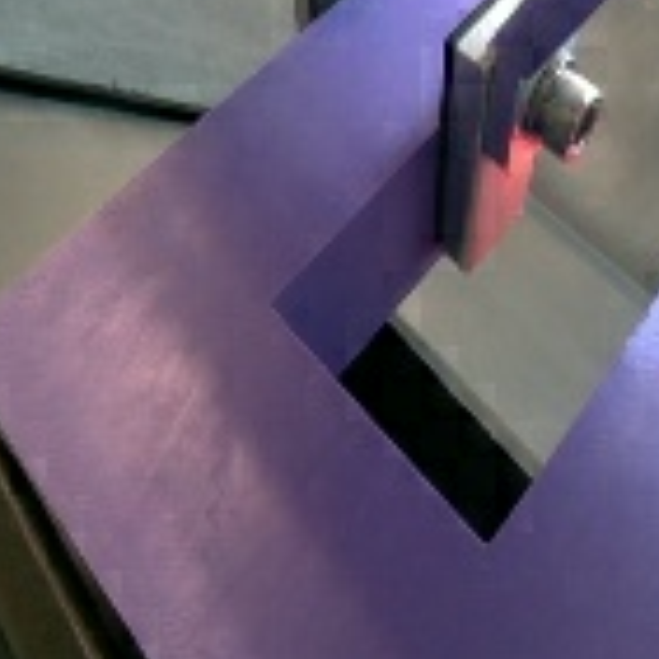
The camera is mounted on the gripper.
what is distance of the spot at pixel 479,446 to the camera 5.2 in.
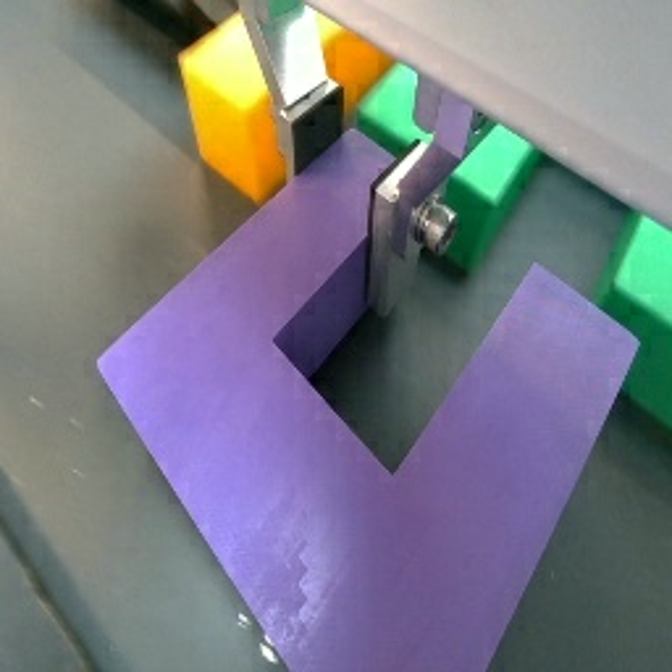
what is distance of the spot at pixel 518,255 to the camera 6.7 in.
